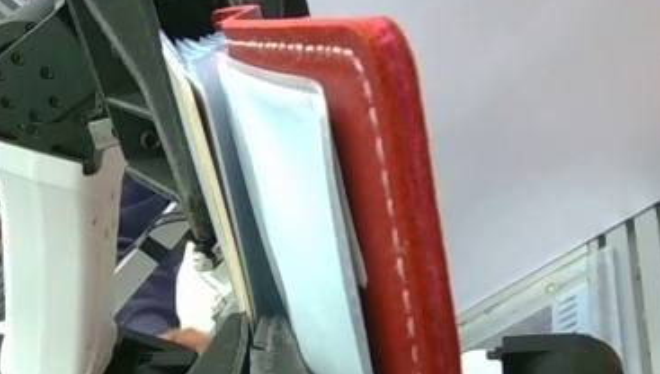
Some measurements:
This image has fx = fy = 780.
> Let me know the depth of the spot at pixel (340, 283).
89 mm
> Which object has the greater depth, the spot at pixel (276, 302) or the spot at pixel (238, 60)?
The spot at pixel (276, 302)
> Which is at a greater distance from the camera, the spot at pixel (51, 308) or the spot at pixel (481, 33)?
The spot at pixel (481, 33)
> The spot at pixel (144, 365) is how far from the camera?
475 mm
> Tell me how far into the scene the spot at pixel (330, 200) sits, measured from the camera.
86 mm
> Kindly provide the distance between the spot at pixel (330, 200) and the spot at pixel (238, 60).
35 mm
